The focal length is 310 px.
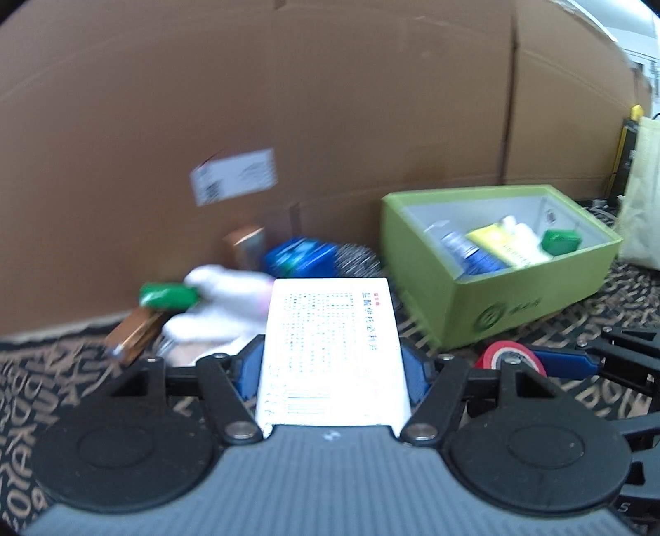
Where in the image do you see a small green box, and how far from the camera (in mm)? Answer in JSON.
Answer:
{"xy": [559, 241], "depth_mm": 312}

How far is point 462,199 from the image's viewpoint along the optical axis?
0.359 metres

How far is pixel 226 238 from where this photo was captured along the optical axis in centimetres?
31.0

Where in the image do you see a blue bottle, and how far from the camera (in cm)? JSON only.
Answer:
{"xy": [470, 252], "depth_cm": 29.8}

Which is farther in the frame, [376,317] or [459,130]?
[459,130]

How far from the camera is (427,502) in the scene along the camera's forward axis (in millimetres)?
41

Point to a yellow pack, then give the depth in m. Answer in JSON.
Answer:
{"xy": [507, 248], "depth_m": 0.328}

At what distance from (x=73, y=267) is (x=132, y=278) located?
0.081 meters

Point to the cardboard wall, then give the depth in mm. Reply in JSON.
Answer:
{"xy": [289, 103], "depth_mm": 271}

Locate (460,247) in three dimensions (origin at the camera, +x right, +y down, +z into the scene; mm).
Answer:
(136, -23, 308)

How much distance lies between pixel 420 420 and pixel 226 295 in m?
0.237

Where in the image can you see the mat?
(41,396)

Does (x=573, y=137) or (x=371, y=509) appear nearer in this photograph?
(x=371, y=509)

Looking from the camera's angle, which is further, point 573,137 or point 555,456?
point 573,137

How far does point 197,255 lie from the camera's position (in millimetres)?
321

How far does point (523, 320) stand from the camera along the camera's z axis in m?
0.276

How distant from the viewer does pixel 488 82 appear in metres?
0.328

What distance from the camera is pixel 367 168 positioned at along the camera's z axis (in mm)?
343

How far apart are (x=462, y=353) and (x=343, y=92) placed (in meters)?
0.285

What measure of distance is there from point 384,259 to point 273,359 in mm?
284

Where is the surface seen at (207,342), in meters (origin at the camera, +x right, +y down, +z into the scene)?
(-0.117, 0.069, 0.265)

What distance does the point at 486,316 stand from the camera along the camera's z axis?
0.824ft

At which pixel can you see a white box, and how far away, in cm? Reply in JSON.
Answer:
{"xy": [332, 351], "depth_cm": 12.6}
